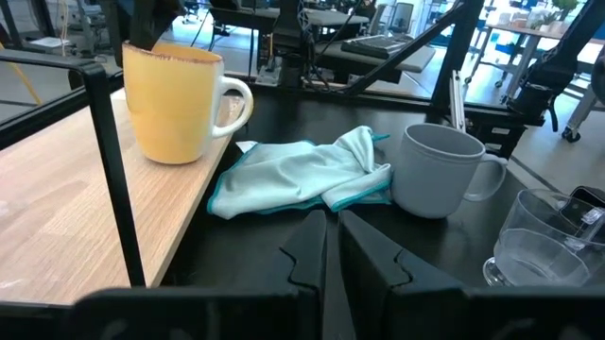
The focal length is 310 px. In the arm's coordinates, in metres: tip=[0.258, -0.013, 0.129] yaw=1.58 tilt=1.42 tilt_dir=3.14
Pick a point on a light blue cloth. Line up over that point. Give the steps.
Light blue cloth: at (299, 175)
Spot straight below the gripper: below the picture
Offset right in the picture ≈ -0.005 m
Offset up in the picture ≈ 0.233 m
Picture right, in the arm's axes = (cos(yaw), sin(yaw)) = (cos(1.58), sin(1.58)) = (-0.009, 1.000)
Picture up, in the arm's axes = (-sin(yaw), cos(yaw)) = (-1.000, -0.009)
Move = offset right * picture right + offset up * picture up = -0.005 * (-0.009, 1.000) + 0.233 * (-1.000, -0.009) = (-0.233, -0.007) m
Goal = tip + move = (0.258, -0.013) + (-0.233, -0.007) = (0.025, -0.020) m
Length of the move = sqrt((-0.233)^2 + (-0.007)^2) = 0.233 m
Lined up before moving (within 0.02 m)? 0.233 >= 0.02, so no
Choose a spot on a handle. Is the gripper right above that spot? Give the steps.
Handle: at (475, 197)
Spot straight below the gripper: below the picture
Offset right in the picture ≈ 0.210 m
Offset up in the picture ≈ 0.224 m
Picture right, in the arm's axes = (cos(yaw), sin(yaw)) = (cos(1.58), sin(1.58)) = (-0.009, 1.000)
Picture up, in the arm's axes = (-sin(yaw), cos(yaw)) = (-1.000, -0.009)
Move = offset right * picture right + offset up * picture up = 0.210 * (-0.009, 1.000) + 0.224 * (-1.000, -0.009) = (-0.226, 0.208) m
Goal = tip + move = (0.258, -0.013) + (-0.226, 0.208) = (0.032, 0.195) m
Length of the move = sqrt((-0.226)^2 + 0.208^2) = 0.307 m
Lined up (within 0.02 m)? 0.307 >= 0.02, so no
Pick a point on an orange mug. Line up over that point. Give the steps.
Orange mug: at (177, 84)
Spot straight below the gripper: below the picture
Offset right in the picture ≈ -0.117 m
Offset up in the picture ≈ 0.166 m
Picture right, in the arm's axes = (cos(yaw), sin(yaw)) = (cos(1.58), sin(1.58)) = (-0.009, 1.000)
Picture up, in the arm's axes = (-sin(yaw), cos(yaw)) = (-1.000, -0.009)
Move = offset right * picture right + offset up * picture up = -0.117 * (-0.009, 1.000) + 0.166 * (-1.000, -0.009) = (-0.165, -0.118) m
Goal = tip + move = (0.258, -0.013) + (-0.165, -0.118) = (0.093, -0.131) m
Length of the move = sqrt((-0.165)^2 + (-0.118)^2) = 0.203 m
Lined up before moving (within 0.02 m)? 0.203 >= 0.02, so no
